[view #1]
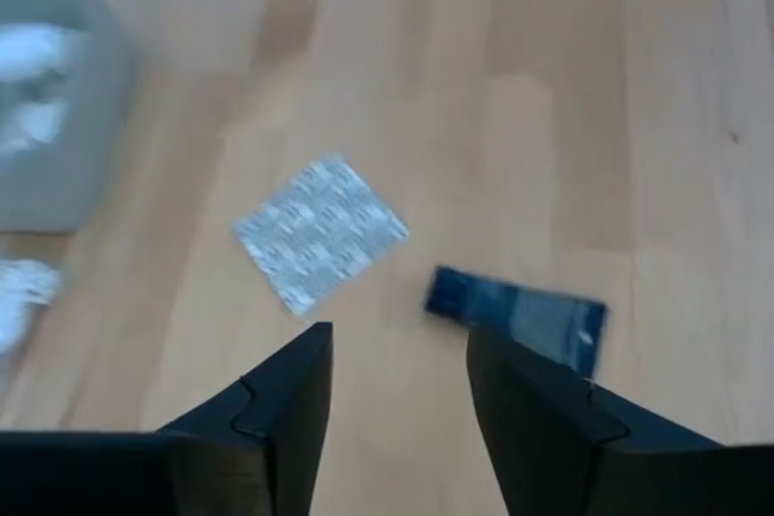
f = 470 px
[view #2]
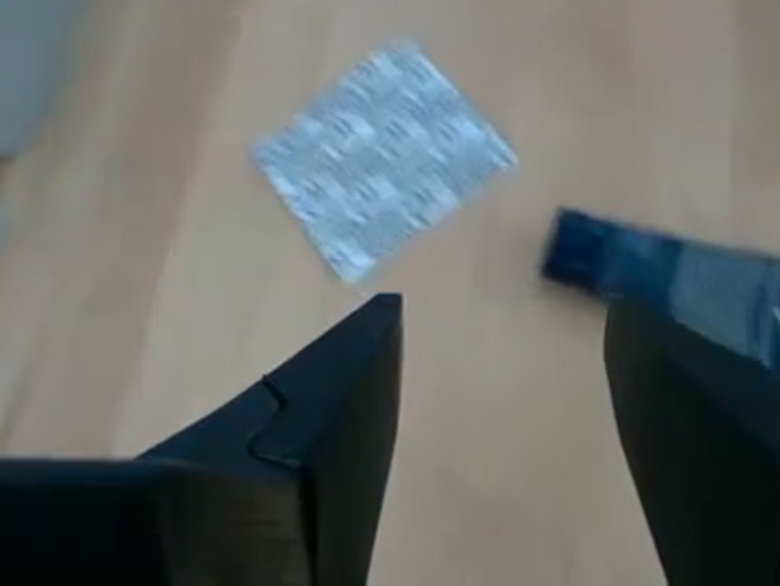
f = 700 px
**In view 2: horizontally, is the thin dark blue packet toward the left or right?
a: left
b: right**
b

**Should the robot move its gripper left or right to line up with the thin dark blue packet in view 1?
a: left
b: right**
b

